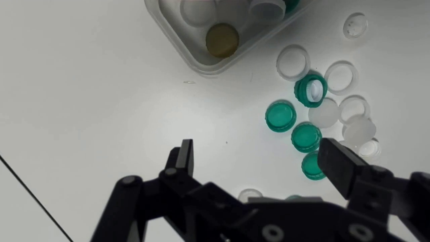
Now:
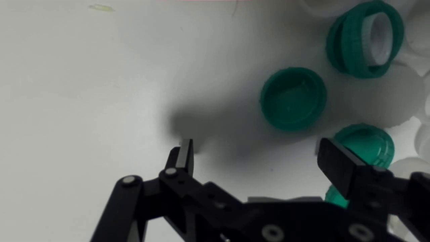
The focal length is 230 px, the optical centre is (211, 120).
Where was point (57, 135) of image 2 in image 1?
[163, 141]
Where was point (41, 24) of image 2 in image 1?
[161, 88]
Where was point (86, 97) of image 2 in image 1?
[180, 121]
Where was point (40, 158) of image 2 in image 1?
[153, 153]
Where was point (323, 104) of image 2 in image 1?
[294, 118]
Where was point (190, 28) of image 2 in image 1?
[231, 87]
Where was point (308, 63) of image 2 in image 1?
[287, 99]
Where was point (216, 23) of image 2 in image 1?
[243, 84]
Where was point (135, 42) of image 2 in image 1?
[205, 94]
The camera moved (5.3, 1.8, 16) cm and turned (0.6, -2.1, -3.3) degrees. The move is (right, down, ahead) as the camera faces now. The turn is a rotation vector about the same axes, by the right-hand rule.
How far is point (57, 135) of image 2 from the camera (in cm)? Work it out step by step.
Same point in image 1: (163, 141)
Lens distortion: small
With the camera's turn undone = (163, 141) rotated by (-0.6, 2.1, 3.3) degrees = (171, 141)
Disparity in x = 171 - 57 = 114 px
Pixels from centre = 171 - 211 = -40 px
Depth = (focal length × move right - pixels from centre × move ahead) / disparity = (230 × 5.3 - (-40) × 16) / 114 = (1219 - (-640)) / 114 = 1859 / 114 = 16.3 cm
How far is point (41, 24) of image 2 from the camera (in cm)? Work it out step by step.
Same point in image 1: (161, 88)
Lens distortion: small
With the camera's turn undone = (161, 88) rotated by (-0.6, 2.1, 3.3) degrees = (172, 88)
Disparity in x = 172 - 41 = 131 px
Pixels from centre = 172 - 211 = -39 px
Depth = (focal length × move right - pixels from centre × move ahead) / disparity = (230 × 5.3 - (-39) × 16) / 131 = (1219 - (-624)) / 131 = 1843 / 131 = 14.1 cm
